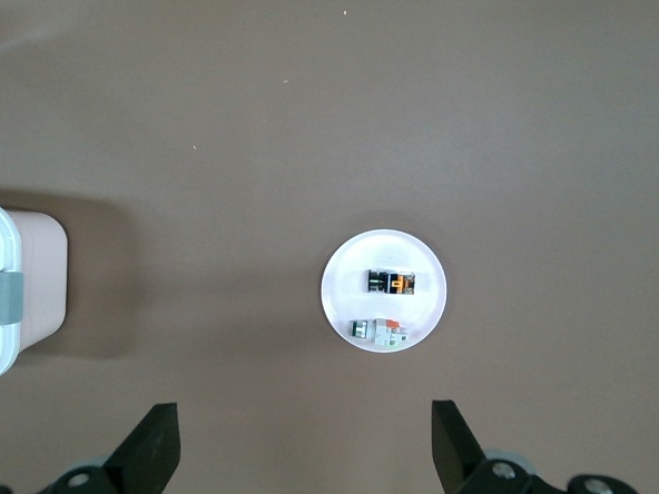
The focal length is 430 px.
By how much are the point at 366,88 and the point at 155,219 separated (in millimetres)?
376

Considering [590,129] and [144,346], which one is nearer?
[590,129]

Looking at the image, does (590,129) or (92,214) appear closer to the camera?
(590,129)

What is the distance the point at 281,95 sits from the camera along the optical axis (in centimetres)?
63.8

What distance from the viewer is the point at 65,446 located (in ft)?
2.317

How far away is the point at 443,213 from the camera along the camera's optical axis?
63.9 cm

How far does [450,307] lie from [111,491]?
0.598m

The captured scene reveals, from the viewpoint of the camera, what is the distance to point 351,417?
0.673 metres

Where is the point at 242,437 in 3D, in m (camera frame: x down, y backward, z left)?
(0.307, -0.686, 0.140)

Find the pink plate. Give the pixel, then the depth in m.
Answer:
[385,266], 0.647 m

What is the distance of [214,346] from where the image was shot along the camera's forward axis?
676mm

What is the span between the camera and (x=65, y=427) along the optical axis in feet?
2.308

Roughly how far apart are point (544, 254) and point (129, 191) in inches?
25.03

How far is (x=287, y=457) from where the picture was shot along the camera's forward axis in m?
0.685

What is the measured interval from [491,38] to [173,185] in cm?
51.5

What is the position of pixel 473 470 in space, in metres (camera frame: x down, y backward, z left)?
(0.058, -0.111, -0.038)

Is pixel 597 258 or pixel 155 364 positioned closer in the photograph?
pixel 597 258

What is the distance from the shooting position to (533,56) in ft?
2.009
